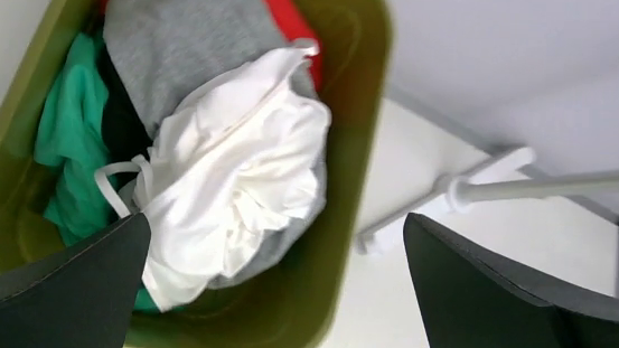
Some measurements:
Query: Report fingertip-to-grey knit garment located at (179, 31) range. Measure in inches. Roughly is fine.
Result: 9
